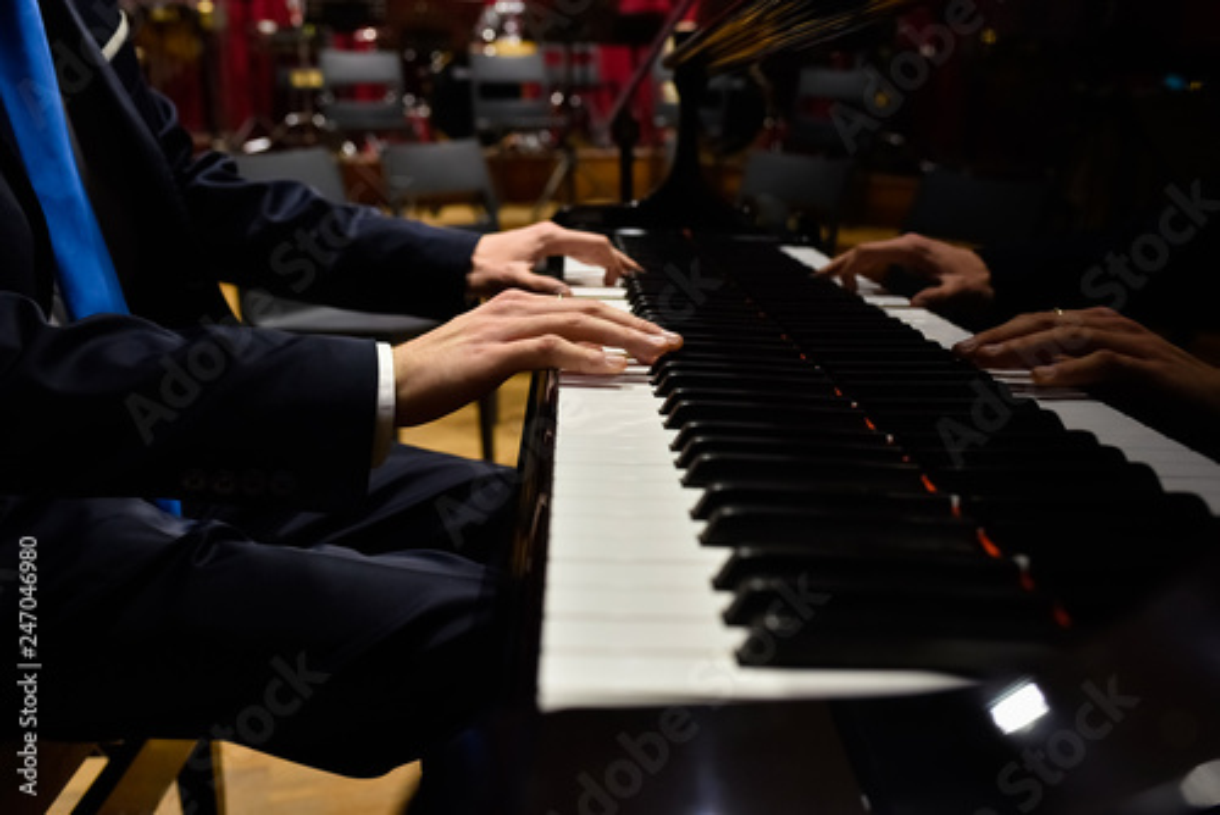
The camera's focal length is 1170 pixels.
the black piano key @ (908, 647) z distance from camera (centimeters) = 34
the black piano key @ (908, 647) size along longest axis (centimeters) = 10
